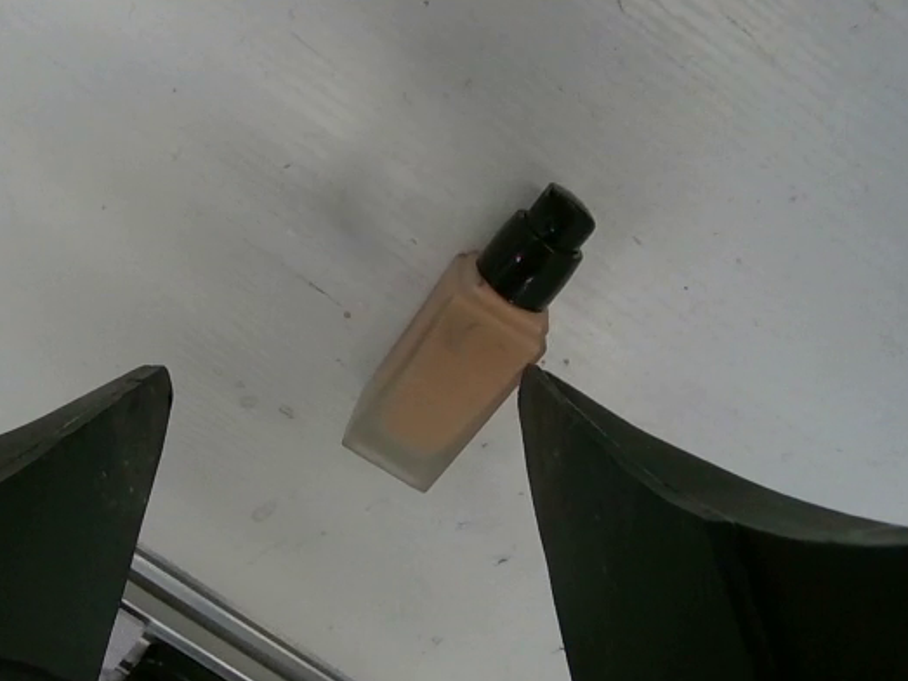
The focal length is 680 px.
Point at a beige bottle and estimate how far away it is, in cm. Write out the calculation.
Pixel: (459, 362)
Edges: (385, 469), (574, 196)
Span in the image = sqrt((574 - 385)^2 + (469 - 196)^2) = 332 px
Physical span: about 9.8 cm
Distance from the camera = focal length * physical span / span in the image = 680 * 9.8 / 332 = 20.1 cm
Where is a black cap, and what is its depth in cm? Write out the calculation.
Pixel: (532, 257)
Edges: (500, 296), (577, 199)
Span in the image = sqrt((577 - 500)^2 + (296 - 199)^2) = 124 px
Physical span: about 3.2 cm
Distance from the camera = focal length * physical span / span in the image = 680 * 3.2 / 124 = 17.5 cm
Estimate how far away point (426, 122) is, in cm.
19.4
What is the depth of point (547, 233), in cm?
17.7
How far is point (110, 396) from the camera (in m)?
0.121
